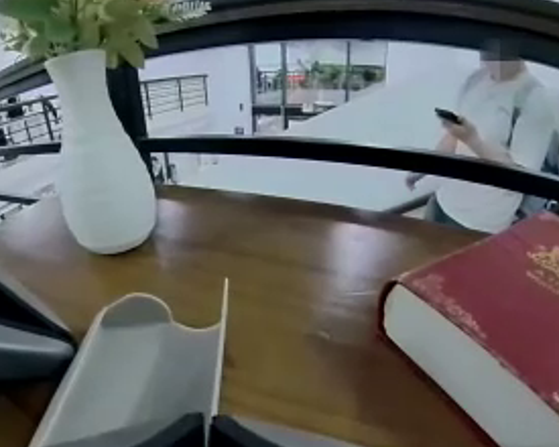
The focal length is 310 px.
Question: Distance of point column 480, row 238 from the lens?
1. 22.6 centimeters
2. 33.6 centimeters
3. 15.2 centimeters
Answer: 2.

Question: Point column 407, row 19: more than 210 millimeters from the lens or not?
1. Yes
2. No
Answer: 1.

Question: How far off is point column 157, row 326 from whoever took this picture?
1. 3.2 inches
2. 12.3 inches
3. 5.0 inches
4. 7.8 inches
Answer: 4.

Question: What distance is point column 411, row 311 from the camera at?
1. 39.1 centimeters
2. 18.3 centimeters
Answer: 2.

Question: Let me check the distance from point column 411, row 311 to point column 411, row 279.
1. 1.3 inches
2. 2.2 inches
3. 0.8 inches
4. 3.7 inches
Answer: 3.

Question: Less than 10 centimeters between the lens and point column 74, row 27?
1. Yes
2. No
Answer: 2.

